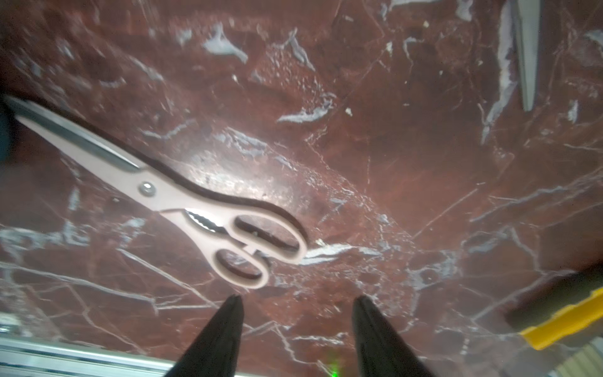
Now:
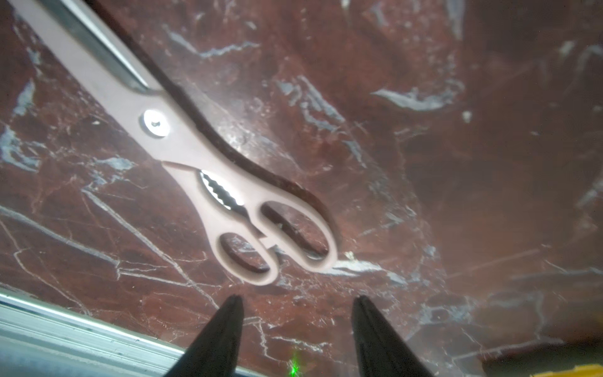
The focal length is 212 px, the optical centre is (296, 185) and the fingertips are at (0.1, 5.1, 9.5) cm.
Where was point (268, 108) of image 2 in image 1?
[215, 154]
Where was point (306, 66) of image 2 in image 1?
[227, 121]
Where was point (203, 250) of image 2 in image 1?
[209, 271]
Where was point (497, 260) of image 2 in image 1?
[447, 209]
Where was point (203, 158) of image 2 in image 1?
[184, 200]
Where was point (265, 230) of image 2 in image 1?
[244, 240]
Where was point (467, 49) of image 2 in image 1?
[323, 73]
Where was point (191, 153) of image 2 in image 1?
[175, 199]
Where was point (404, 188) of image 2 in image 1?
[334, 176]
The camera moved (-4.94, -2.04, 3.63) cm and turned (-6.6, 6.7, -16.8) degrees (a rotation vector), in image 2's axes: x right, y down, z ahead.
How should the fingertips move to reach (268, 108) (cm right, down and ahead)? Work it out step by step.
In image 1: (215, 154)
Lens distortion: small
Without the rotation = (215, 154) rotated by (6.6, -6.7, 16.8) degrees = (200, 98)
Parallax in x = 200 - 268 = -68 px
Pixels from centre = 200 - 296 = -96 px
Depth = (focal length · move right - pixels from centre · move ahead) / parallax = (212 · (-4.94) - (-96) · 3.63) / (-68) = (-1047.28 - (-348.48)) / (-68) = -698.8 / (-68) = 10.3 cm
Right of the camera ≈ -1.3 cm
Down from the camera ≈ -3.5 cm
From the fingertips = (right, down, depth) - fingertips = (-1.3, -3.5, 10.3) - (0.1, 5.1, 9.5) = (-1.4, -8.6, 0.8) cm
Is that point where the fingertips would close? no
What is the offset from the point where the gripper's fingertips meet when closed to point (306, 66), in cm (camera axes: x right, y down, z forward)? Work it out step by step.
In image 1: (227, 121)
Lens distortion: small
Without the rotation = (227, 121) rotated by (6.6, -6.7, 16.8) degrees = (222, 67)
Parallax in x = 222 - 306 = -84 px
Pixels from centre = 222 - 296 = -74 px
Depth = (focal length · move right - pixels from centre · move ahead) / parallax = (212 · (-4.94) - (-74) · 3.63) / (-84) = (-1047.28 - (-268.62)) / (-84) = -778.66 / (-84) = 9.3 cm
Right of the camera ≈ 0.4 cm
Down from the camera ≈ -4.9 cm
From the fingertips = (right, down, depth) - fingertips = (0.4, -4.9, 9.3) - (0.1, 5.1, 9.5) = (0.3, -10.0, -0.2) cm
Is that point where the fingertips would close? no
